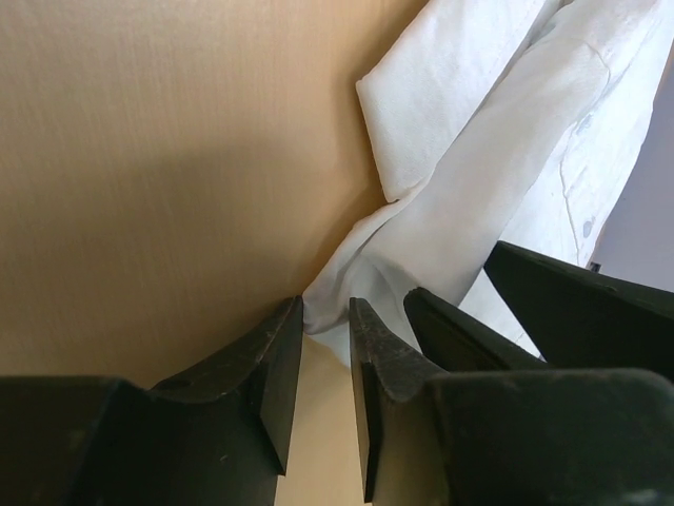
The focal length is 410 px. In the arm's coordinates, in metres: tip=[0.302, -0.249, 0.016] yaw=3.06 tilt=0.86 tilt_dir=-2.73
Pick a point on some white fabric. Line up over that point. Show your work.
White fabric: at (520, 157)
Going straight down, the gripper lands at: (319, 303)
Gap right in the image ≈ 0.065 m
Gap up in the image ≈ 0.046 m
Image right, in the arm's axes = (cos(yaw), sin(yaw)) = (cos(3.06), sin(3.06)) = (-0.997, 0.082)
Image up, in the arm's axes = (-sin(yaw), cos(yaw)) = (-0.082, -0.997)
Move = gap right × image right + gap up × image up = 0.065 × (-0.997, 0.082) + 0.046 × (-0.082, -0.997) = (-0.069, -0.041) m
Target = tip + move = (0.302, -0.249) + (-0.069, -0.041) = (0.233, -0.290) m
Length of the move = √((-0.069)² + (-0.041)²) = 0.080 m
Lined up before moving (within 0.02 m)? 0.080 ≥ 0.02, so no
